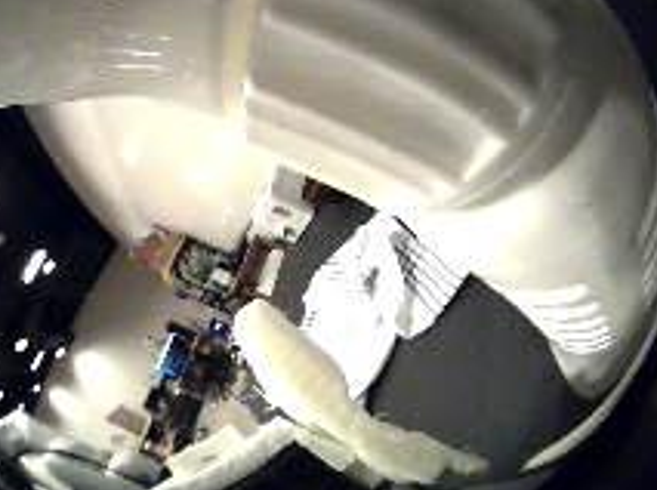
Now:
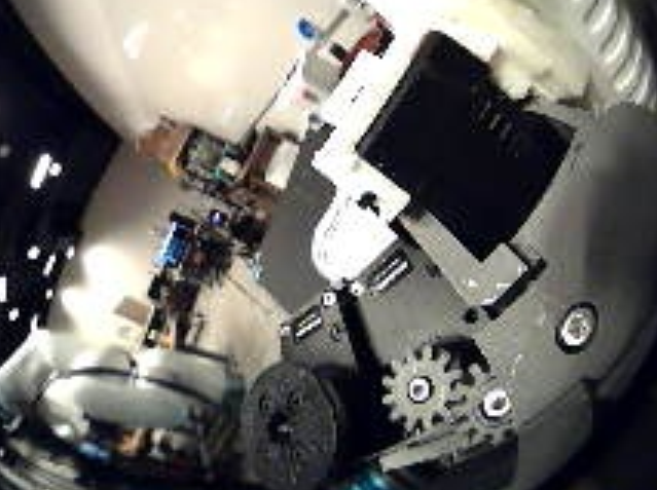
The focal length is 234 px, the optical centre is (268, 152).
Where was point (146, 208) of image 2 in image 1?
[141, 316]
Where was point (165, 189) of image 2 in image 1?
[160, 297]
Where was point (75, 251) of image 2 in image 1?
[66, 352]
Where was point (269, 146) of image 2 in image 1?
[261, 254]
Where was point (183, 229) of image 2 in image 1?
[182, 340]
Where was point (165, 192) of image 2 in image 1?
[160, 300]
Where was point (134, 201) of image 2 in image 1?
[129, 308]
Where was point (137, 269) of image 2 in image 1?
[132, 380]
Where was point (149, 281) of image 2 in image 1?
[146, 393]
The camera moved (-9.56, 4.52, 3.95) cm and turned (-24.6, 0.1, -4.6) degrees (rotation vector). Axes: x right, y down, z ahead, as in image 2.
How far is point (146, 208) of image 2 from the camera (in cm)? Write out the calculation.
Match in image 1: (141, 316)
Lens distortion: too large to triangulate
Depth by eye ≈ 555.1 cm
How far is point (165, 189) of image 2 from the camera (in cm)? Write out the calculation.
Match in image 1: (160, 297)
Lens distortion: too large to triangulate
Depth by eye ≈ 581.0 cm
